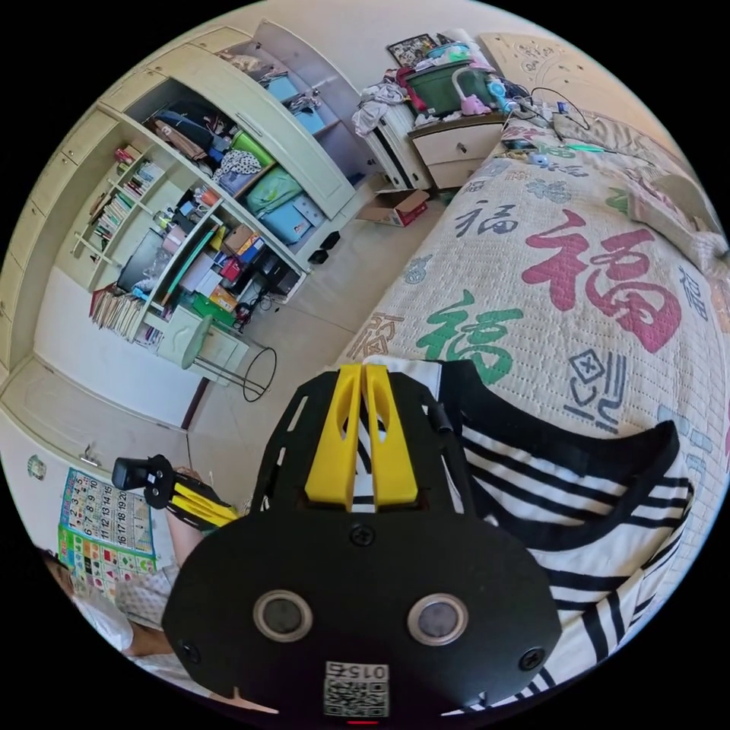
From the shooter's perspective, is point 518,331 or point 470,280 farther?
point 470,280

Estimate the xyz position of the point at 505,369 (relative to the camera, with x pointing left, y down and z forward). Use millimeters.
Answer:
(-124, 1, 163)

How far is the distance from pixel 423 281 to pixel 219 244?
180.0 cm

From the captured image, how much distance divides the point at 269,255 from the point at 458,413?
1.605m

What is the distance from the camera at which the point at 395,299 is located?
29.4cm

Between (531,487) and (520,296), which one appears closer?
(531,487)

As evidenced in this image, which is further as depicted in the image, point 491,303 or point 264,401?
point 264,401

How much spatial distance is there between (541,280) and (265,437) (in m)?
1.222

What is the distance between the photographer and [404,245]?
109.3 centimetres

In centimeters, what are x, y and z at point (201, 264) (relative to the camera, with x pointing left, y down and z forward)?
(124.6, -81.2, 126.4)

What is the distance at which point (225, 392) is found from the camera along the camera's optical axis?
1535 millimetres

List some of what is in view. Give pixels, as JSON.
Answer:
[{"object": "black collar band", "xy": [547, 449]}, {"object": "quilted bedspread", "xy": [601, 274]}]

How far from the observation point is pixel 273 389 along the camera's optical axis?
1.169 m

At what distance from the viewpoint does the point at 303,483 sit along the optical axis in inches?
2.41

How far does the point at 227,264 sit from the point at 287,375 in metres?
1.146

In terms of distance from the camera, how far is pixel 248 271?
148.6cm

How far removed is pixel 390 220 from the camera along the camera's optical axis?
1180 mm

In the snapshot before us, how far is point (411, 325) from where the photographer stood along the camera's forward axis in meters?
0.246
